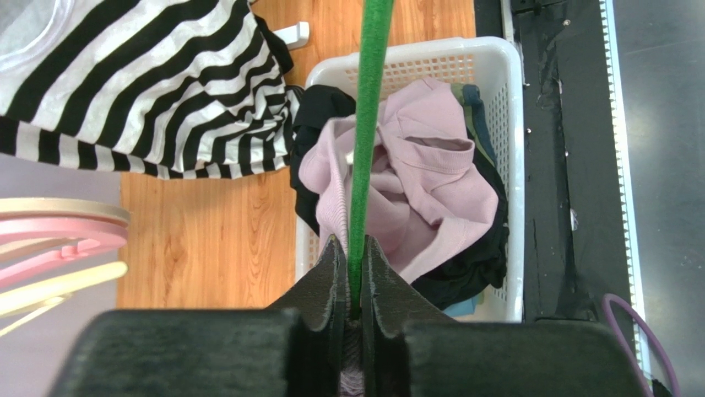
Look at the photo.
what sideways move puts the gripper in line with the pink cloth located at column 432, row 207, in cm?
7.0 centimeters right
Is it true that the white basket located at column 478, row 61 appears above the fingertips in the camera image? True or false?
True
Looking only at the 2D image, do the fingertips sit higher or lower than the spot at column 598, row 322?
Higher
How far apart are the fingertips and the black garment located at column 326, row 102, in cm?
35.9 centimeters
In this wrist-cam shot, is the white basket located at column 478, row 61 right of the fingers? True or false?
True
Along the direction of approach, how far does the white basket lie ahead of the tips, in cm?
32.2 centimeters
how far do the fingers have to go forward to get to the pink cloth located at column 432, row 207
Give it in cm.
13.1 centimeters
